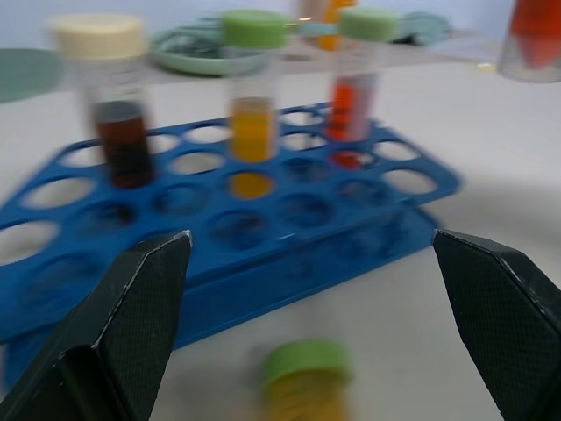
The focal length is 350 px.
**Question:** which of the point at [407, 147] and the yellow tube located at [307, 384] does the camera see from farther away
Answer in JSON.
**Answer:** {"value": "point at [407, 147]"}

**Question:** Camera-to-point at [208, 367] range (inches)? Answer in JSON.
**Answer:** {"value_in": 6}

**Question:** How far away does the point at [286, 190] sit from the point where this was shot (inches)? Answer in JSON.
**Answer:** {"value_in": 7}

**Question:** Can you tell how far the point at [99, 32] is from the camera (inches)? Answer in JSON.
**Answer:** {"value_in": 5}

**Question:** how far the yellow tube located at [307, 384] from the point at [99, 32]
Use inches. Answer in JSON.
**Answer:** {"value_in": 6}

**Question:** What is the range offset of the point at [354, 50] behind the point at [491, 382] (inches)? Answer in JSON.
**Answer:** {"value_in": 5}

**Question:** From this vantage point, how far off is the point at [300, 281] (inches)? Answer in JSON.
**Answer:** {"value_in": 7}

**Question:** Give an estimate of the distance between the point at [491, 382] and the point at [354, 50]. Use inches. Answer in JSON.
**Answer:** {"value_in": 7}

